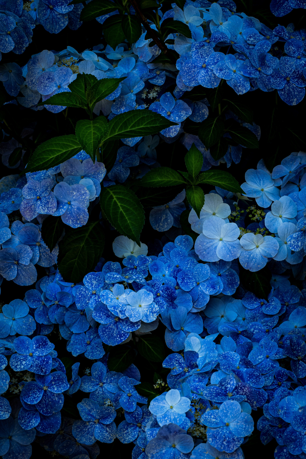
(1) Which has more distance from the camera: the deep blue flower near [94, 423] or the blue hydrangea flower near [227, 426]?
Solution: The deep blue flower
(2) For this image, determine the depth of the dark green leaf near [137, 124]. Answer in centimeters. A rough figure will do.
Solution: 70 cm
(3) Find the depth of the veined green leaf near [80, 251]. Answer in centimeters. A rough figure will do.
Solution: 75 cm
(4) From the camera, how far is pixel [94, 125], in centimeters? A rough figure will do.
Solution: 68 cm
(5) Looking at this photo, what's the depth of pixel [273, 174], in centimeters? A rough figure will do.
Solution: 80 cm
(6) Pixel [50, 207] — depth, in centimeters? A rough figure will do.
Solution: 74 cm
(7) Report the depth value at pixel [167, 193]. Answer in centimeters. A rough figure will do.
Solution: 77 cm
